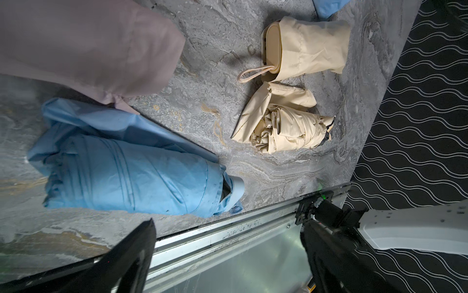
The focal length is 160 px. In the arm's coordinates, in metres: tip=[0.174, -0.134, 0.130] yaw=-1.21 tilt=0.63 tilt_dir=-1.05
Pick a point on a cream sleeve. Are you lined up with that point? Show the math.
Cream sleeve: pixel (311, 45)
Where the gripper would land if it went straight down: (181, 168)
Error right in the image ≈ 0.181 m
Error up in the image ≈ 0.109 m
Image right, in the arm's axes = (cos(yaw), sin(yaw)) = (cos(-1.21), sin(-1.21)) = (0.353, -0.936)
Image up, in the arm's axes = (-sin(yaw), cos(yaw)) = (0.936, 0.353)
Move = error right × image right + error up × image up = 0.181 × (0.353, -0.936) + 0.109 × (0.936, 0.353) = (0.166, -0.131) m
Target = tip + move = (0.174, -0.134) + (0.166, -0.131) = (0.340, -0.265) m
Length of the move = √(0.166² + (-0.131)²) = 0.211 m
Lined up (within 0.02 m)? 0.211 ≥ 0.02, so no
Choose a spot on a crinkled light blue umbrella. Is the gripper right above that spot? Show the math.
Crinkled light blue umbrella: pixel (131, 177)
Where the gripper would land if it went straight down: (181, 168)
Error right in the image ≈ -0.040 m
Error up in the image ≈ 0.010 m, after correcting for the viewing angle (in raw pixels, the point is below the landing spot)
Image right, in the arm's axes = (cos(yaw), sin(yaw)) = (cos(-1.21), sin(-1.21)) = (0.353, -0.936)
Image up, in the arm's axes = (-sin(yaw), cos(yaw)) = (0.936, 0.353)
Move = error right × image right + error up × image up = -0.040 × (0.353, -0.936) + 0.010 × (0.936, 0.353) = (-0.005, 0.041) m
Target = tip + move = (0.174, -0.134) + (-0.005, 0.041) = (0.169, -0.093) m
Length of the move = √((-0.005)² + 0.041²) = 0.041 m
Lined up (within 0.02 m)? 0.041 ≥ 0.02, so no
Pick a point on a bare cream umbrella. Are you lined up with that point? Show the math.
Bare cream umbrella: pixel (286, 129)
Where the gripper would land if it went straight down: (181, 168)
Error right in the image ≈ 0.135 m
Error up in the image ≈ 0.015 m
Image right, in the arm's axes = (cos(yaw), sin(yaw)) = (cos(-1.21), sin(-1.21)) = (0.353, -0.936)
Image up, in the arm's axes = (-sin(yaw), cos(yaw)) = (0.936, 0.353)
Move = error right × image right + error up × image up = 0.135 × (0.353, -0.936) + 0.015 × (0.936, 0.353) = (0.062, -0.121) m
Target = tip + move = (0.174, -0.134) + (0.062, -0.121) = (0.236, -0.255) m
Length of the move = √(0.062² + (-0.121)²) = 0.136 m
Lined up (within 0.02 m)? 0.136 ≥ 0.02, so no
